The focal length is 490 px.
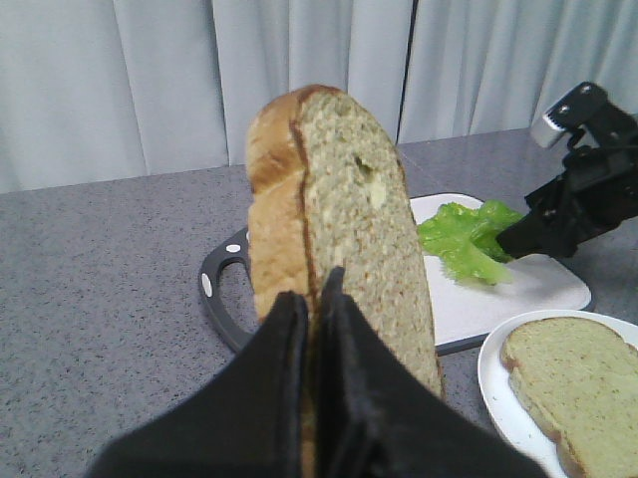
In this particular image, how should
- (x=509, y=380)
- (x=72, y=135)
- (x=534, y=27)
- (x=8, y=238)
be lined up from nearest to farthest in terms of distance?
(x=509, y=380)
(x=8, y=238)
(x=72, y=135)
(x=534, y=27)

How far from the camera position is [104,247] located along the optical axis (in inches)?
21.17

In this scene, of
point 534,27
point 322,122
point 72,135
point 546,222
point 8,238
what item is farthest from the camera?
point 534,27

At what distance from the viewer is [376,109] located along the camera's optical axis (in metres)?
0.760

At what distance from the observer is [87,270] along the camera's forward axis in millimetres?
502

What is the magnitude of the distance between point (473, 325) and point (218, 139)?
440mm

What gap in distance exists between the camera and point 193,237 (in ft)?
1.822

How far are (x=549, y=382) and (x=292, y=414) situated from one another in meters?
0.339

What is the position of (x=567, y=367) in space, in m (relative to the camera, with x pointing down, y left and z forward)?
(0.112, -0.184, 0.367)

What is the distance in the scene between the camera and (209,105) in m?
0.671

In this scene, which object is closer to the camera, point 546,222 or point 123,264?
point 546,222

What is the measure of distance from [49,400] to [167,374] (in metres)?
0.085

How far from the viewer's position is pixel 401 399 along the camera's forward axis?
0.073 m

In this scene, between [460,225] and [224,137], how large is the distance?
0.357m

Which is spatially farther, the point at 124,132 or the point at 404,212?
the point at 124,132

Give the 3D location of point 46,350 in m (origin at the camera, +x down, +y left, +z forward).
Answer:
(0.110, 0.226, 0.408)

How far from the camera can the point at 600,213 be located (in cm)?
41.2

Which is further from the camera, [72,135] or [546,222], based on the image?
[72,135]

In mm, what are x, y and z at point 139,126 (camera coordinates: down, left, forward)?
(-120, 241, 654)

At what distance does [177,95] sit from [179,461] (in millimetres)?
648

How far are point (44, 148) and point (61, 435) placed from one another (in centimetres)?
42.3

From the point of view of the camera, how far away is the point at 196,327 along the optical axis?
43.2 cm

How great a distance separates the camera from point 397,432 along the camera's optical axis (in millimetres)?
63
